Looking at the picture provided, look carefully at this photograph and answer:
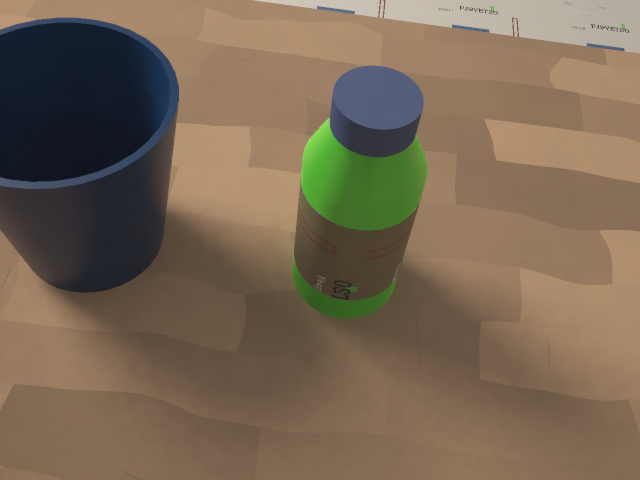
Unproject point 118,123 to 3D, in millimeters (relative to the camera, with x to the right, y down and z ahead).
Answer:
(-86, -50, 315)

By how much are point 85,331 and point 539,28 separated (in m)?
1.478

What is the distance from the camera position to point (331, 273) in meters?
0.288

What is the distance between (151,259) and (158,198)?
0.142 feet

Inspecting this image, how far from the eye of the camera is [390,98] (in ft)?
0.791

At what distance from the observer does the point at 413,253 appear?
33.6cm

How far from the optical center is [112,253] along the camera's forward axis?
28.6cm

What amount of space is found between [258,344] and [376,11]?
1375mm

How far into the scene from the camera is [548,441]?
0.288 meters

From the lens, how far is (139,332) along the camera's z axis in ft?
0.988

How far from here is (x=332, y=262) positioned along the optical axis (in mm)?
282

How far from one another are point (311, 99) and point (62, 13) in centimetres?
15.2

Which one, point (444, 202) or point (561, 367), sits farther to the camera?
point (444, 202)

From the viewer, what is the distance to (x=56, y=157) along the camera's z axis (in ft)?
1.060

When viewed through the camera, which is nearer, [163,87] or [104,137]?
[163,87]

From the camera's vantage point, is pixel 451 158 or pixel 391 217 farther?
pixel 451 158

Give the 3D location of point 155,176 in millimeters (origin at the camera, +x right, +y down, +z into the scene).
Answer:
(-60, -23, 268)
